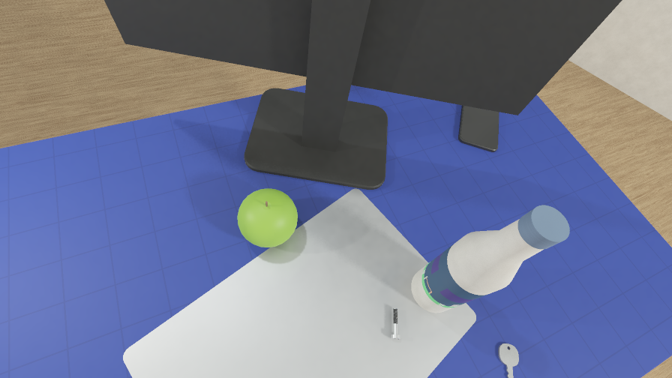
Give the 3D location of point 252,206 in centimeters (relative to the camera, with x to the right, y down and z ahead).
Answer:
(-10.1, 2.1, 40.2)

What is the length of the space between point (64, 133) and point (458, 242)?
6.039 ft

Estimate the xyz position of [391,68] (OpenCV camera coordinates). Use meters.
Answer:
(0.069, -0.148, 0.410)

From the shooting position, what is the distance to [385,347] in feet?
1.341

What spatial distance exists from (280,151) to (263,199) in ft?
0.428

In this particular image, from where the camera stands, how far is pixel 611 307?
47.5 cm

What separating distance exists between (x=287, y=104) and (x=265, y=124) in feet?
0.182

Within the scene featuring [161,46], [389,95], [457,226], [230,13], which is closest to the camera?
[230,13]

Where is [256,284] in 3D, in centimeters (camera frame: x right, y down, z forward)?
(-10.1, 12.2, 42.4)

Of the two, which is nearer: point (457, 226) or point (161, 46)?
point (161, 46)

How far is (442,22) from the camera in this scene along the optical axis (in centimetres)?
35.3

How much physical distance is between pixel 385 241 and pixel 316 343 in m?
0.163

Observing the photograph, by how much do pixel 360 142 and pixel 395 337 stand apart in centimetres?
29.4

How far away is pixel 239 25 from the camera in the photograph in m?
0.382

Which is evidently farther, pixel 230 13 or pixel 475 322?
pixel 475 322

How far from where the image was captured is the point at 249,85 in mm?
1816

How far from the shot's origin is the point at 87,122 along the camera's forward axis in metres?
1.571

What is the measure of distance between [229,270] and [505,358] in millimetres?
366

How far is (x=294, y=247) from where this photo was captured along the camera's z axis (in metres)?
0.454

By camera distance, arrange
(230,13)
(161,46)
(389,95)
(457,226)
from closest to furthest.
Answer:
(230,13) → (161,46) → (457,226) → (389,95)

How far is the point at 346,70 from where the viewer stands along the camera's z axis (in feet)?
1.273

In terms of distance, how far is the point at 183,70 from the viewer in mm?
1807
